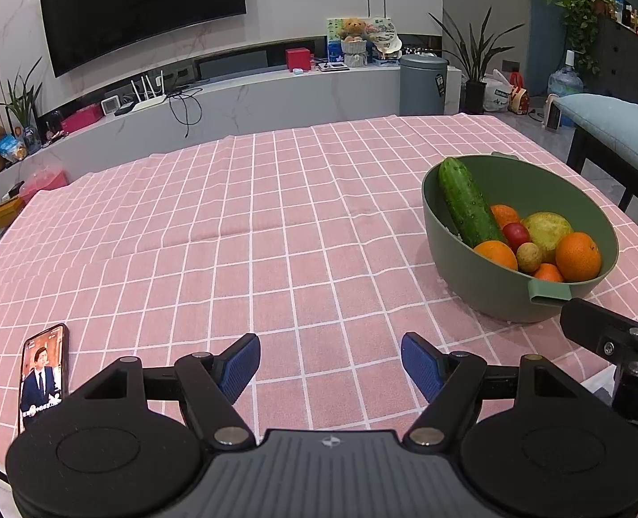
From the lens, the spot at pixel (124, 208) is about 45.9 centimeters away.
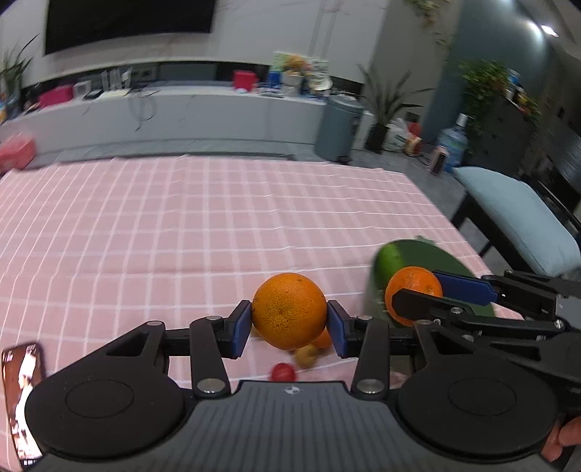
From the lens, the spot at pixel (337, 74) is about 169.7 centimeters away.
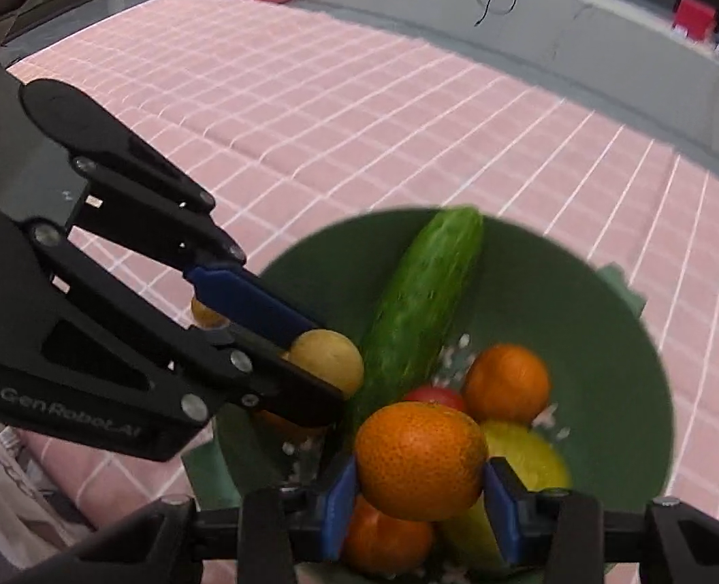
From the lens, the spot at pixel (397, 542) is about 18.9 centimeters away.
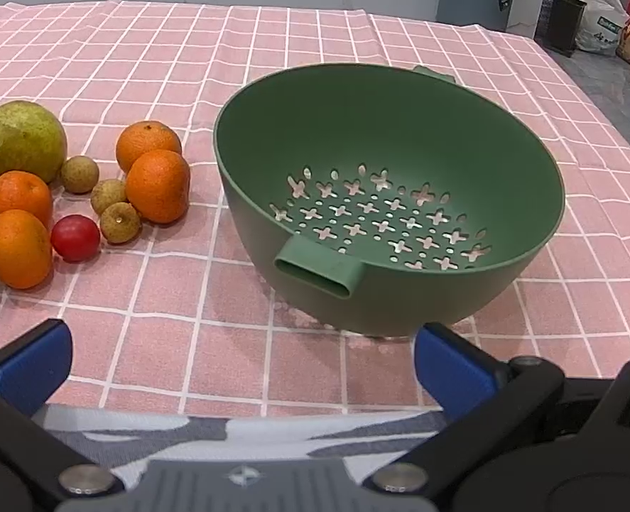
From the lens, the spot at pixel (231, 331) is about 27.4 centimeters away.
